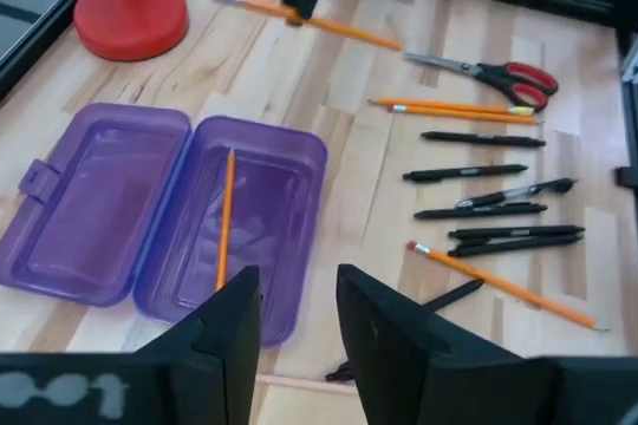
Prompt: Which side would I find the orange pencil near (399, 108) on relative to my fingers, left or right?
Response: right

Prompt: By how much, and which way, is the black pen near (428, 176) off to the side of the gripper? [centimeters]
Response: 16.4 to the right

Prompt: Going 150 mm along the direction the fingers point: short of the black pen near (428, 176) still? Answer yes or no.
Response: Yes

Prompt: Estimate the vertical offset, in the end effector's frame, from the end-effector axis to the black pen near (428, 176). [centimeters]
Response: 4.6 down

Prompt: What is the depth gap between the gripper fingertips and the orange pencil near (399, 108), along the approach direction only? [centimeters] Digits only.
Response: 38.3

